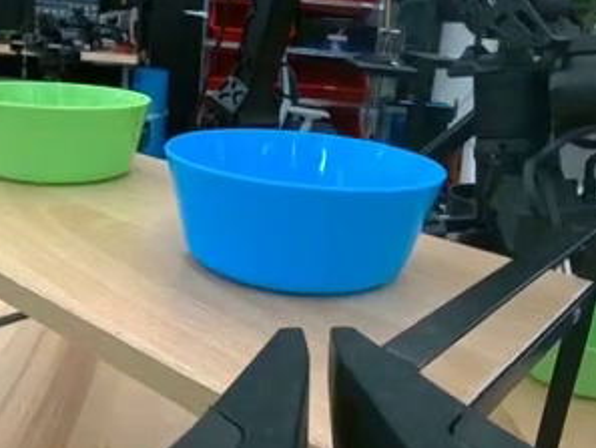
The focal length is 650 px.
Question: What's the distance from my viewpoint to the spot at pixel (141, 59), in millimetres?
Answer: It's 3549 mm away.

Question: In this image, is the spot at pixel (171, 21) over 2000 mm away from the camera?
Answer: yes

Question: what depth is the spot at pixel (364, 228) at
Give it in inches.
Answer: Close to 9.4 in.

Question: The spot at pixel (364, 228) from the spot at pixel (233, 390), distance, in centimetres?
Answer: They're about 16.3 cm apart.

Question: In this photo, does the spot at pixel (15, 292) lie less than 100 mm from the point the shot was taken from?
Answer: no

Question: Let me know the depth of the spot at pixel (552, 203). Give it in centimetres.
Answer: Estimated at 45.1 cm.

